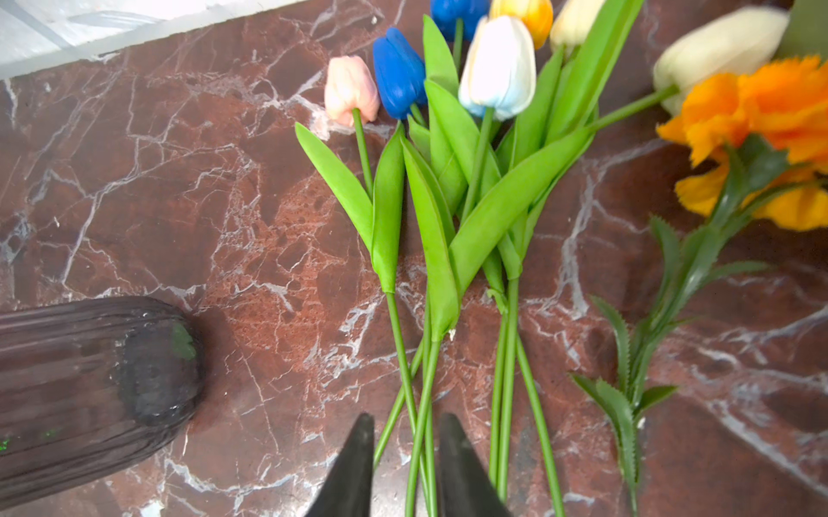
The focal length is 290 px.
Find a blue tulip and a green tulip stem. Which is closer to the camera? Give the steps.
Blue tulip: at (398, 63), depth ≈ 17.0 cm
Green tulip stem: at (490, 110), depth ≈ 14.7 cm
Comparison: 14.7 < 17.0
Closer to the camera: green tulip stem
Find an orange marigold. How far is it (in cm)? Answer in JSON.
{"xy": [722, 123], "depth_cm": 11.5}
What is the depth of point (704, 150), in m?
0.124
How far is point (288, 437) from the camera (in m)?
0.194
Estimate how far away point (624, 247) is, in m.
0.159
